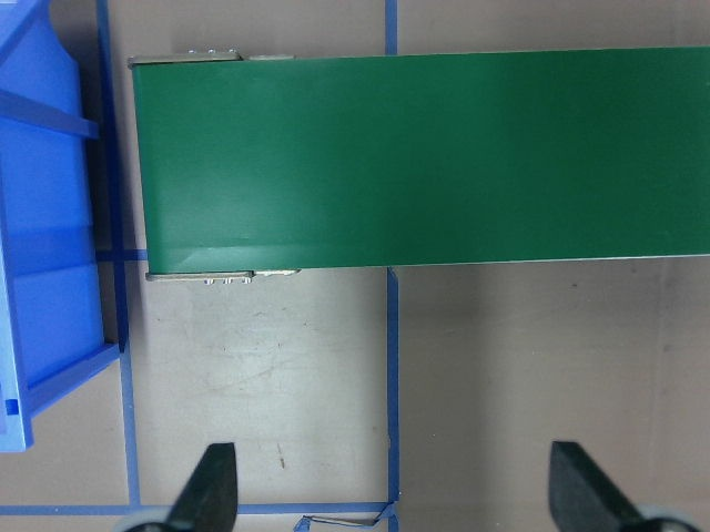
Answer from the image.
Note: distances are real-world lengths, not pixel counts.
**Please compute the straight-line distance between point [33, 376] and point [402, 152].**
11.7in.

**From where the camera stands, is point [560, 98] or point [8, 44] closer?**
Point [8, 44].

**Is the separation between point [358, 365] and the camera under 10in? Return a boolean.**
False

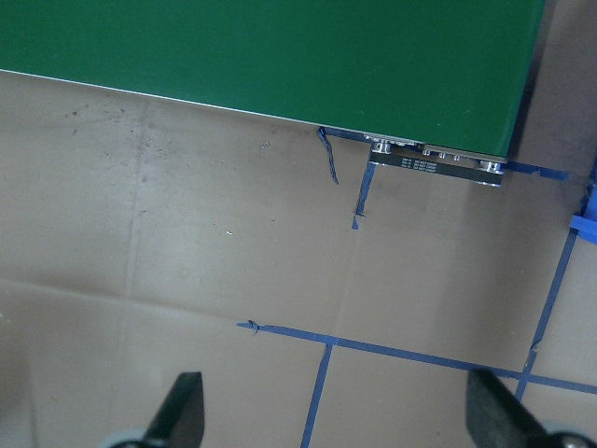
**Please compute the straight-line distance between point [339, 217] and point [403, 348].**
7.0in.

**Is the separation between point [149, 366] and the camera under 9in? Return a boolean.**
False

